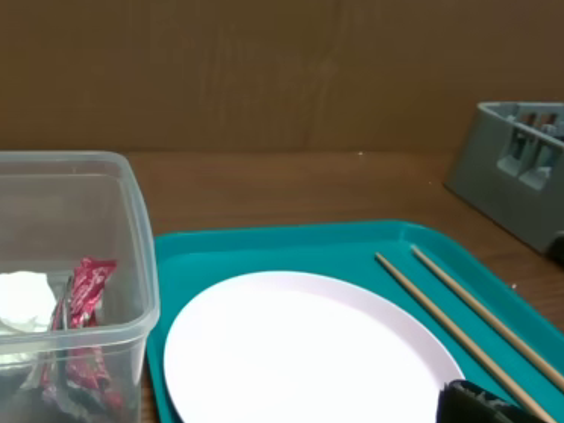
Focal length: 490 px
Operator: Estimate the true distance between the spot at pixel (149, 106) and the spot at pixel (244, 416). Reply in plain English.
Robot: The Euclidean distance from the spot at pixel (149, 106) to the spot at pixel (244, 416) measures 401 mm.
Operator: Quick one: the spot at pixel (296, 138) or the spot at pixel (149, 106), which is farther out from the camera? Reply in plain English.
Robot: Seen from the camera, of the spot at pixel (149, 106) and the spot at pixel (296, 138) the further one is the spot at pixel (296, 138).
Operator: Okay, the spot at pixel (244, 416) versus the spot at pixel (294, 134): which one's closer to the camera? Reply in plain English.
Robot: When the spot at pixel (244, 416) and the spot at pixel (294, 134) are compared by distance to the camera, the closer is the spot at pixel (244, 416).
Operator: Range to the spot at pixel (546, 264)? Reply in plain English.
Robot: The spot at pixel (546, 264) lies at roughly 517 mm from the camera.
Operator: What's the range from the camera to the spot at pixel (243, 167)? Reply in plain English.
Robot: The camera depth at the spot at pixel (243, 167) is 603 mm.
